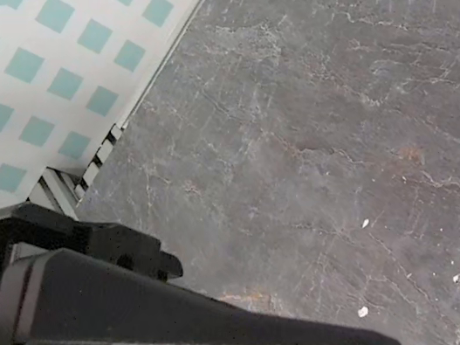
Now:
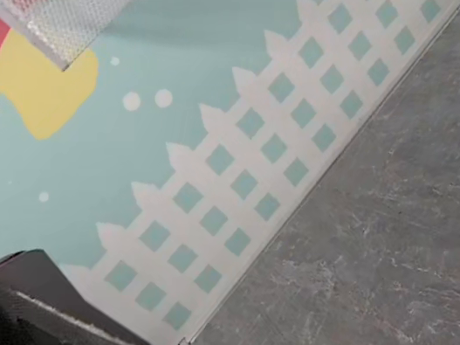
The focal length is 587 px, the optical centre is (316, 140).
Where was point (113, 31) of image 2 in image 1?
out of view
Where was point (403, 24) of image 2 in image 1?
out of view
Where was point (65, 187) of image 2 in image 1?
out of view
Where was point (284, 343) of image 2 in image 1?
[231, 120]
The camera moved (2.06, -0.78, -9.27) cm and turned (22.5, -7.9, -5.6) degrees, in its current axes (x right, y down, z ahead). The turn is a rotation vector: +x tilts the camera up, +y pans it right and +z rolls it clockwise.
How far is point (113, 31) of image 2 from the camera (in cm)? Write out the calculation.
Match in image 1: out of view, so can't triangulate
Depth by eye ≈ 66.0 cm
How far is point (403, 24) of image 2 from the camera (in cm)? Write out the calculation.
Match in image 1: out of view, so can't triangulate
Depth by eye ≈ 85.0 cm
